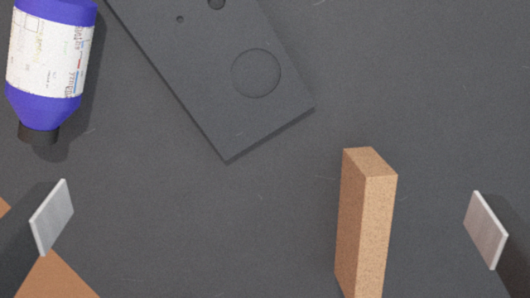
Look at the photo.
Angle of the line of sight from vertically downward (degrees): 26°
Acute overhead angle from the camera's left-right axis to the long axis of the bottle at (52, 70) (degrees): 71°
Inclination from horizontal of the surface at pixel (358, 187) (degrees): 90°
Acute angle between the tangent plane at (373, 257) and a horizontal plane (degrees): 0°
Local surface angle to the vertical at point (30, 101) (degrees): 85°
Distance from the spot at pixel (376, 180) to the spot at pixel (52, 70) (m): 0.28 metres
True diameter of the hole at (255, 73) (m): 0.04 metres
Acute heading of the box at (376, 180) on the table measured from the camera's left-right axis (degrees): 89°
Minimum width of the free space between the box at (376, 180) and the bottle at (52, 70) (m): 0.25 metres
